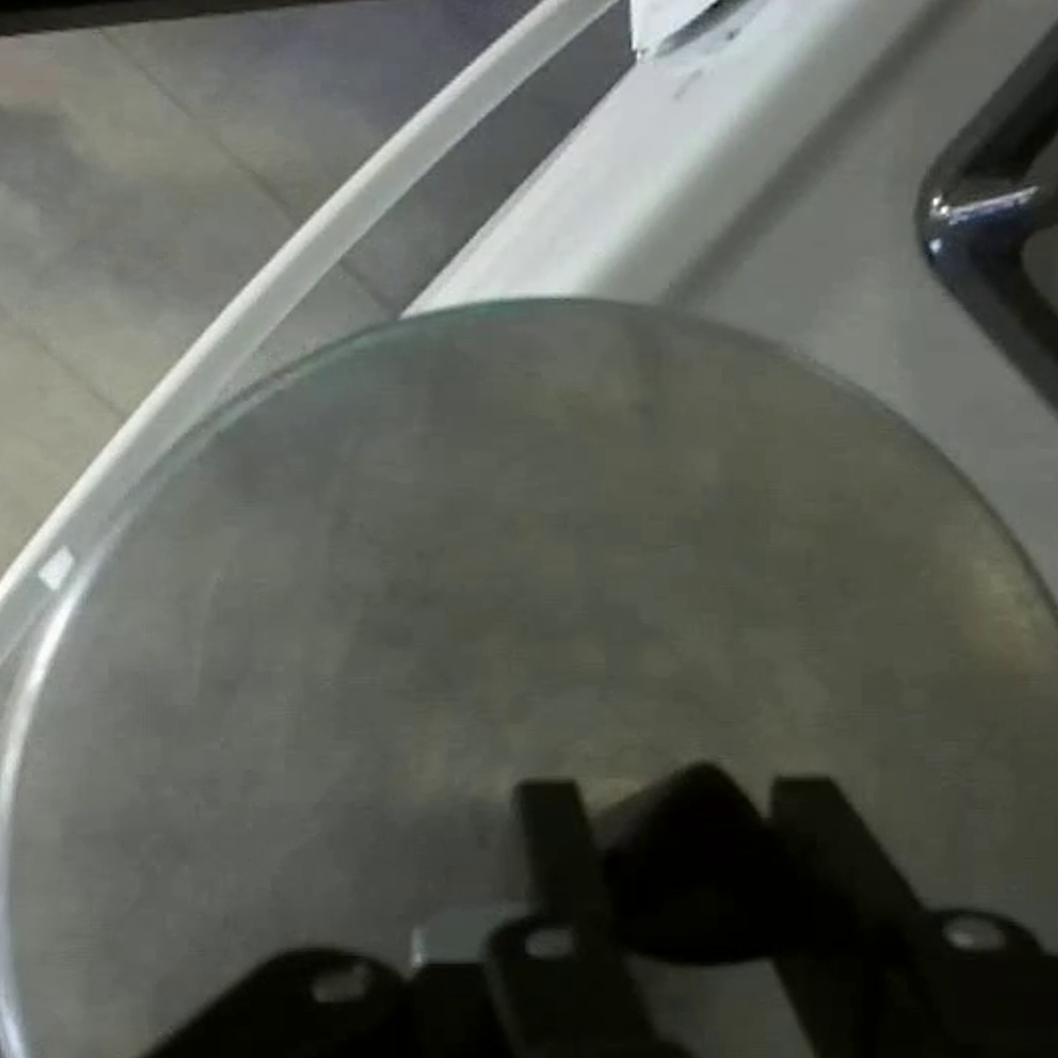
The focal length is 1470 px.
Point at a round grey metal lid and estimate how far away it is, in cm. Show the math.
Location: (550, 546)
Edges: (5, 746), (1049, 602)
Size in pixels = √((1049 − 5)² + (746 − 602)²) = 1054 px
Real size ≈ 13.2 cm
Depth = focal length × real size ÷ size in pixels = 1470 × 13.2 ÷ 1054 = 18.4 cm
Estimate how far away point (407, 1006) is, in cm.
12.0
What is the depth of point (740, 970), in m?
0.177
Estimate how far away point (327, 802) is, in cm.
17.3
